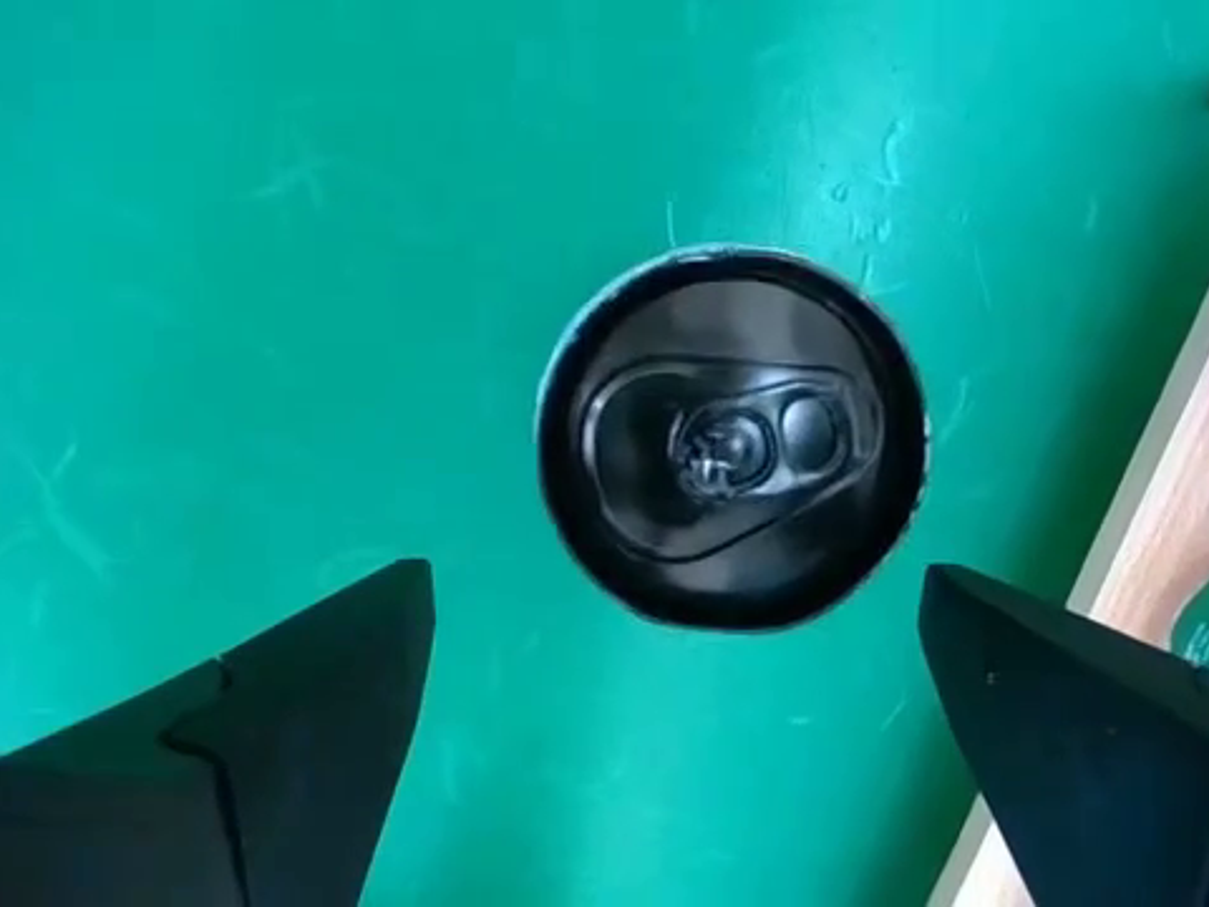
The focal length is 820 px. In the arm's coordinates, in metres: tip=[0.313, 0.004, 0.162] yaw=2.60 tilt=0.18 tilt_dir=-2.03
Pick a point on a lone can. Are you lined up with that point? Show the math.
Lone can: pixel (731, 469)
Spot straight below the gripper: (679, 570)
Gap right in the picture ~ 0.007 m
Gap up in the picture ~ 0.015 m
Picture right, in the arm's axes = (cos(yaw), sin(yaw)) = (cos(2.60), sin(2.60)) = (-0.857, 0.516)
Picture up, in the arm's axes = (-sin(yaw), cos(yaw)) = (-0.516, -0.857)
Move = gap right * picture right + gap up * picture up = 0.007 * (-0.857, 0.516) + 0.015 * (-0.516, -0.857) = (-0.014, -0.009) m
Target = tip + move = (0.313, 0.004) + (-0.014, -0.009) = (0.299, -0.005) m
Distance to move = sqrt((-0.014)**2 + (-0.009)**2) = 0.017 m
Lined up (within 0.02 m)? 0.017 < 0.02, so yes
